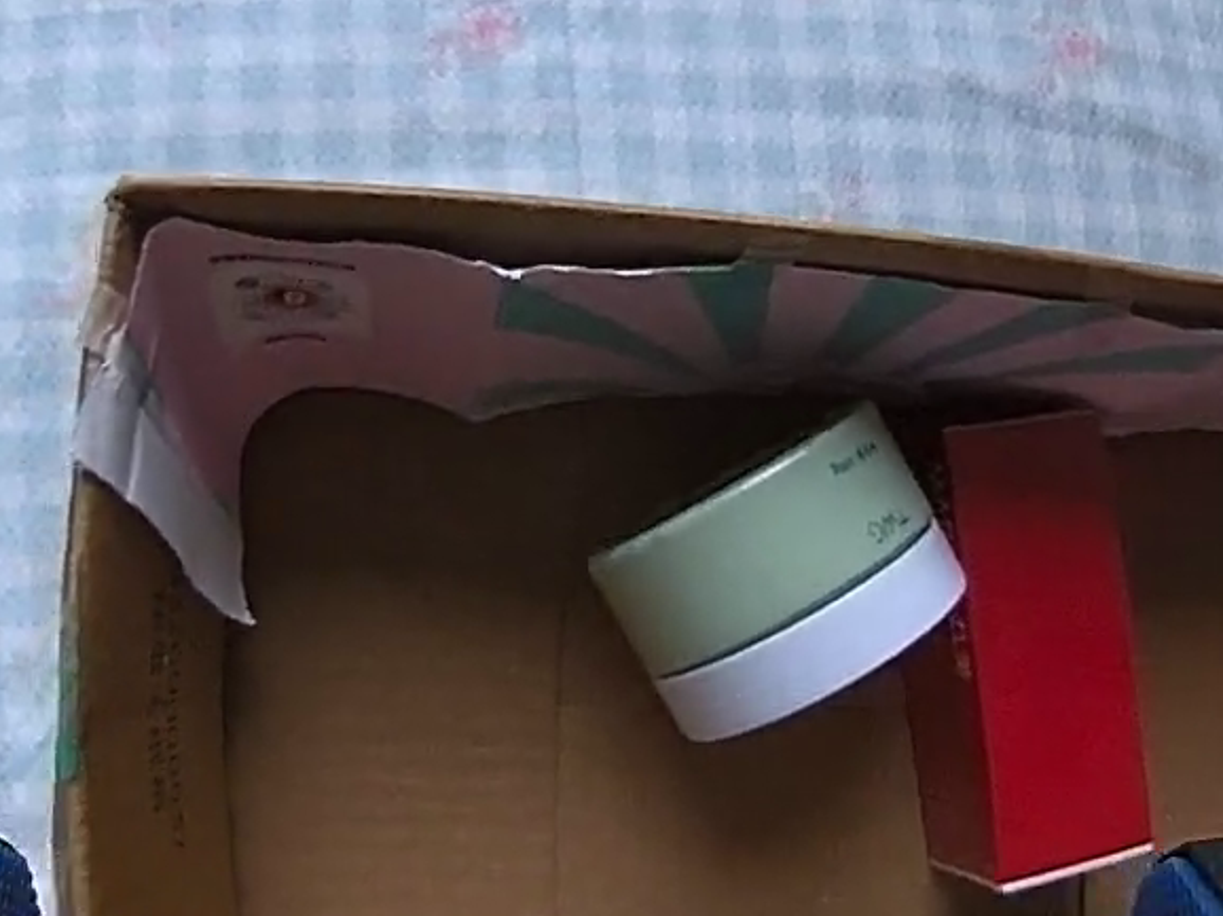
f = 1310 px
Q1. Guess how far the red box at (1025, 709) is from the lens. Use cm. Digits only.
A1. 27.4

